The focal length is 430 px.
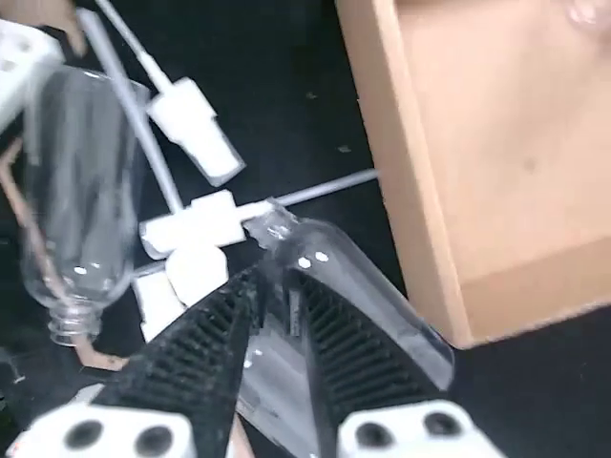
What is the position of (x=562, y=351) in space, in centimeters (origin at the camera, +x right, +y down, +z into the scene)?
(14.6, 7.1, 24.2)

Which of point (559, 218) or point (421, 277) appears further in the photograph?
point (559, 218)

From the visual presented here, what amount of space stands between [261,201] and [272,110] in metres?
0.042

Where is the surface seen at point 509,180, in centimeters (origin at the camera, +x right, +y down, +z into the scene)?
(10.5, -2.2, 21.9)

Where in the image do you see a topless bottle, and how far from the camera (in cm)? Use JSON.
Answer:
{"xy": [368, 297], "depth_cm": 19.4}

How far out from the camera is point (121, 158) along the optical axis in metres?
0.181

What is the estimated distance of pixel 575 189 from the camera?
224mm

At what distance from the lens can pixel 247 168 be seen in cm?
20.2

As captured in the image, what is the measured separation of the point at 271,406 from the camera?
20.2 cm

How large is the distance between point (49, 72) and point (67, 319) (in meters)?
0.102

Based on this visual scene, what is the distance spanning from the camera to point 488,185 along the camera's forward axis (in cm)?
21.8

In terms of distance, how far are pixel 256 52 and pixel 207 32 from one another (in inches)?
0.88

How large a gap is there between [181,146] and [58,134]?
4.7cm

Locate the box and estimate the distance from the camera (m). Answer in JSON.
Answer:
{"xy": [411, 191], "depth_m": 0.166}

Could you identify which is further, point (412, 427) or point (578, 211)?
point (578, 211)

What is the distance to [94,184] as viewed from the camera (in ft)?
0.588

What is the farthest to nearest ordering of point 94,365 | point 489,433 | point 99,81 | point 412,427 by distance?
point 489,433, point 94,365, point 99,81, point 412,427

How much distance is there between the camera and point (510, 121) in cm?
21.4

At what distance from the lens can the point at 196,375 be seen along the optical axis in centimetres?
9.0
